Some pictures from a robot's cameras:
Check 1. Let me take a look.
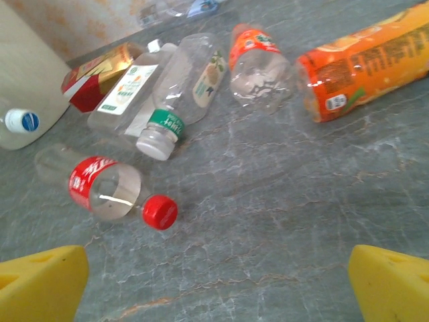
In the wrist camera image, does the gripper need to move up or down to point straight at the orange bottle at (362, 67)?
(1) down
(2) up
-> (2)
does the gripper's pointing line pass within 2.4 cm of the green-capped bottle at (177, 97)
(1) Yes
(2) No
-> (2)
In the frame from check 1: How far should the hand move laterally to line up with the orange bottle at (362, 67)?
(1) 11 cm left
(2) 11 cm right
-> (2)
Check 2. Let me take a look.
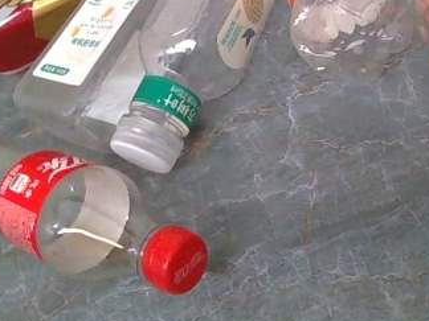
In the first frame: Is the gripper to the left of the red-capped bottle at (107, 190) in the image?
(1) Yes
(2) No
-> (2)
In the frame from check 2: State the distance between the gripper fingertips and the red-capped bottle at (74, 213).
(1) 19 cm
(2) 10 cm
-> (1)
